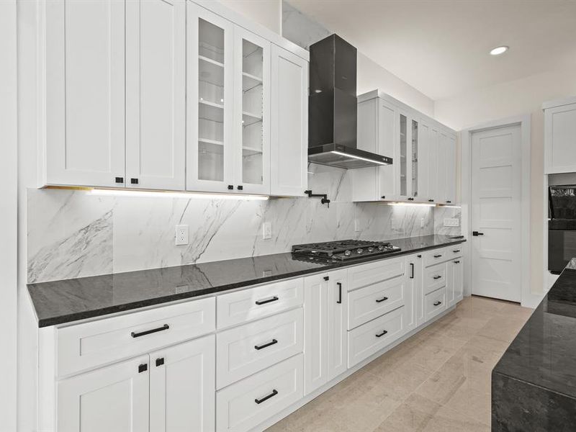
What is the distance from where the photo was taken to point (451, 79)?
4.49 meters

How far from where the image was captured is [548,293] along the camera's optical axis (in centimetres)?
123

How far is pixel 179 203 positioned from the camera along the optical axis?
206 cm

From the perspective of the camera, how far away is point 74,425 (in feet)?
3.69

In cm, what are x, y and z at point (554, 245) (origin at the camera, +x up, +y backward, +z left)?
(-36, -395, -322)

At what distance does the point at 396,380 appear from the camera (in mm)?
2456

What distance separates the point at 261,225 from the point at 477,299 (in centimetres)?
390

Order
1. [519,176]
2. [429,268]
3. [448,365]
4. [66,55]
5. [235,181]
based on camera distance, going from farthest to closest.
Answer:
1. [519,176]
2. [429,268]
3. [448,365]
4. [235,181]
5. [66,55]

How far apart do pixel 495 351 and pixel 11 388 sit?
358 centimetres

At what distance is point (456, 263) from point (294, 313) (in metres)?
3.00

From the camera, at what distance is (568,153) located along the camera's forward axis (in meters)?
3.85

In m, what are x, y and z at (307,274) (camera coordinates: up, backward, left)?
(-0.37, -2.01, -0.12)

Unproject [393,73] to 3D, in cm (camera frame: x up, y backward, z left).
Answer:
(189, -425, -139)

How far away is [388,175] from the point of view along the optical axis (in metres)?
3.41

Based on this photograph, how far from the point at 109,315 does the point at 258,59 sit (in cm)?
182

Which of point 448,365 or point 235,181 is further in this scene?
point 448,365

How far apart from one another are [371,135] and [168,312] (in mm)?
2684

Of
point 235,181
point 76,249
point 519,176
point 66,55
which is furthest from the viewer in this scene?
point 519,176

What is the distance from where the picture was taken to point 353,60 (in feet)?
10.1

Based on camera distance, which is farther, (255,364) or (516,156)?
(516,156)

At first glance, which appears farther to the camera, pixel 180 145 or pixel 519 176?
pixel 519 176

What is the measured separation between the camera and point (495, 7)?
291cm

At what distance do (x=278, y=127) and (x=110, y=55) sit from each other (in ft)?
3.69
